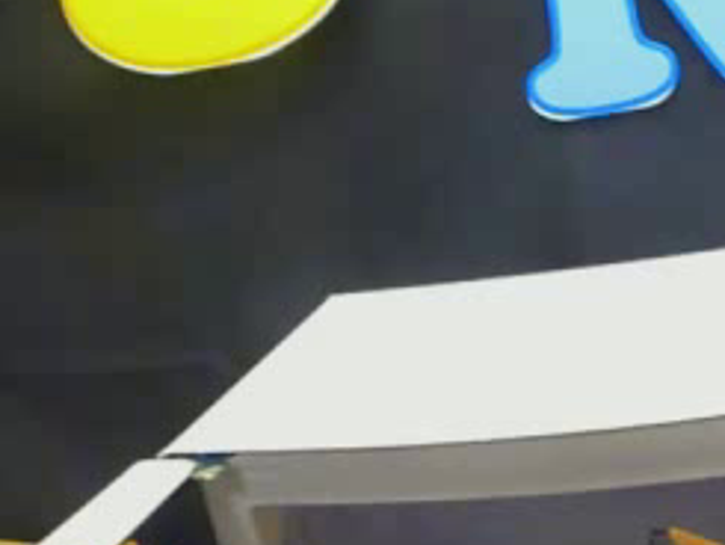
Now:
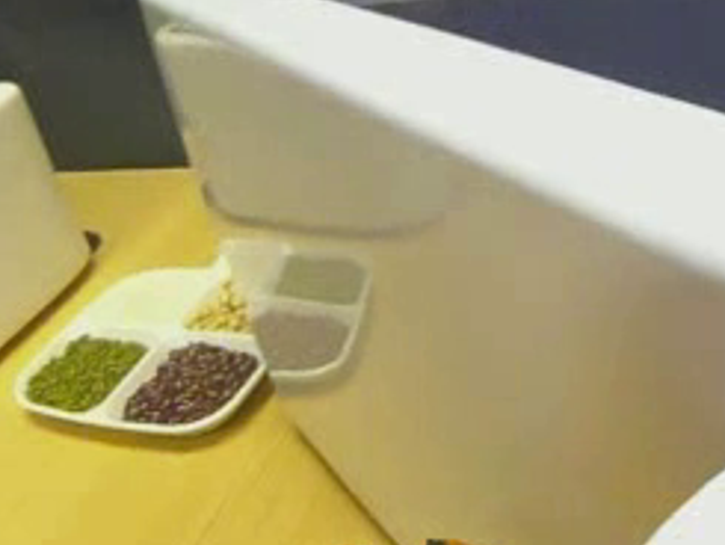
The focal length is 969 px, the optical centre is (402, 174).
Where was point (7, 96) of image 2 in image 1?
out of view
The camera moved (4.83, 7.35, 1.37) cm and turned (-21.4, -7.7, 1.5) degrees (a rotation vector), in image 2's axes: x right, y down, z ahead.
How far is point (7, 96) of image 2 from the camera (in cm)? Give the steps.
In image 1: out of view, so can't triangulate
Estimated depth ≈ 60.2 cm
